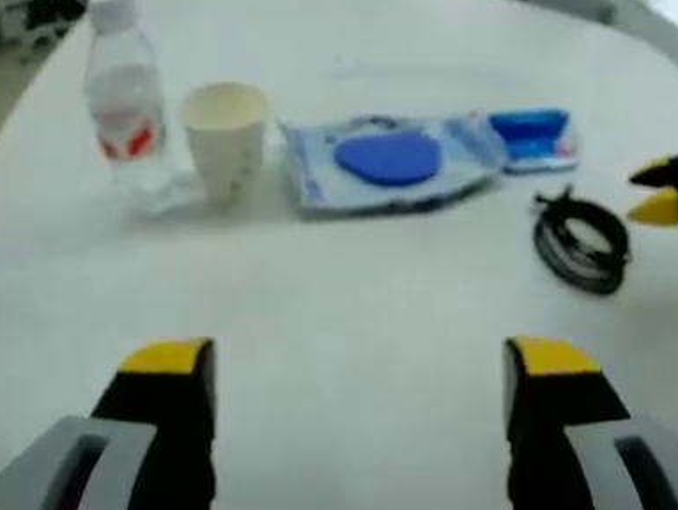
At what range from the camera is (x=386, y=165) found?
0.335 meters

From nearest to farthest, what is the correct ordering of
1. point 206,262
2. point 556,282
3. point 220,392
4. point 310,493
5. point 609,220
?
point 310,493 < point 220,392 < point 206,262 < point 556,282 < point 609,220

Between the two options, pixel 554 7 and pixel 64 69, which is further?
pixel 554 7

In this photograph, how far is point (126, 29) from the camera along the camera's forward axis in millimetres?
177

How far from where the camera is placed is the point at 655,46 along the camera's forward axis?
1457mm

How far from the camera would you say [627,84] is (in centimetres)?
68.3

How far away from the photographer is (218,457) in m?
0.188

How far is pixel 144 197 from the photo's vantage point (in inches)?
10.62

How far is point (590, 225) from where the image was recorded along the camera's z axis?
335 millimetres

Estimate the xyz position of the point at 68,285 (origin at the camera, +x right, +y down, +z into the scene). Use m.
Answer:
(-0.205, 0.034, 0.232)

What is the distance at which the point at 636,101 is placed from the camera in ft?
2.007

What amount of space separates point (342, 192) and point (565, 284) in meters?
0.215

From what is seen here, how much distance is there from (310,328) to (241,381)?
0.192 ft

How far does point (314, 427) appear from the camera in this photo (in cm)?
20.9

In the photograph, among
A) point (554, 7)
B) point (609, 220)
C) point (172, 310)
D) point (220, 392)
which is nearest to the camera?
point (220, 392)

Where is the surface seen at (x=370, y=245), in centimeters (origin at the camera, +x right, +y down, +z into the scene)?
(2.5, -0.8, 29.5)

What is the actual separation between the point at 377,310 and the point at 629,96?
839 millimetres

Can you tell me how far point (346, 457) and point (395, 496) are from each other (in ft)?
0.126

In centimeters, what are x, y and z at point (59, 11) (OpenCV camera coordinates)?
(-209.3, -161.2, 171.3)

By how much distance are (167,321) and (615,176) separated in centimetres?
54.1

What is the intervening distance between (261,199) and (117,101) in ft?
0.478

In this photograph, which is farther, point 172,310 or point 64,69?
point 64,69
